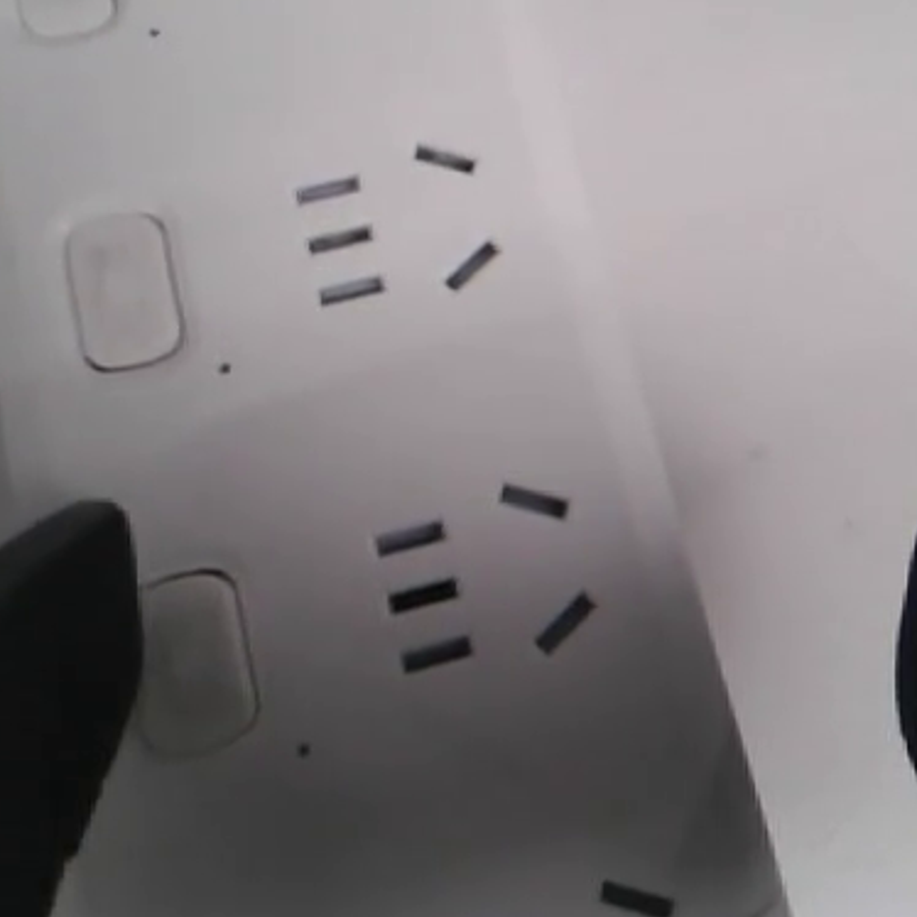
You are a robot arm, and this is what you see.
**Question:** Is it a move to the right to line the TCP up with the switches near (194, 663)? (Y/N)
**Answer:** N

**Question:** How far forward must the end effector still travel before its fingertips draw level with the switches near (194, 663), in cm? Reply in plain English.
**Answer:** In the pointing direction, the distance still to close between the jaws and the switches near (194, 663) is 1.1 centimeters.

